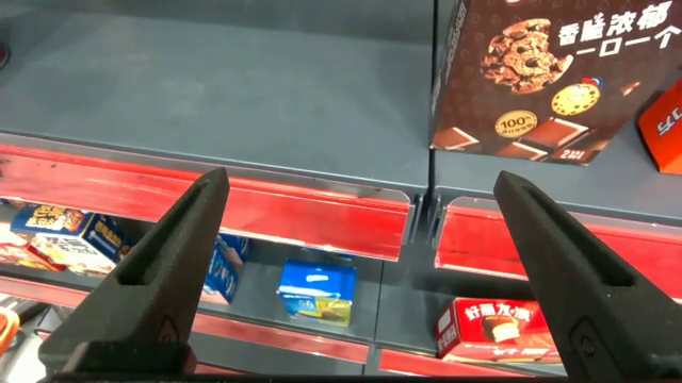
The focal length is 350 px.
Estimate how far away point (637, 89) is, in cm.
15.7
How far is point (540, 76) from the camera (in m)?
0.159
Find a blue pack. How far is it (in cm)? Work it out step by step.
Position in the image: (315, 290)
Opposite edges: (279, 287), (352, 297)
Apparent span = sqrt((352 - 279)^2 + (297 - 287)^2) = 74 px
Actual span: about 9.6 cm
Distance = focal length * actual span / apparent span = 350 * 9.6 / 74 = 45.4 cm
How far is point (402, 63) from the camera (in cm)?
25.7
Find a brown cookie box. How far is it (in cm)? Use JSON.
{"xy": [472, 100], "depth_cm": 17.5}
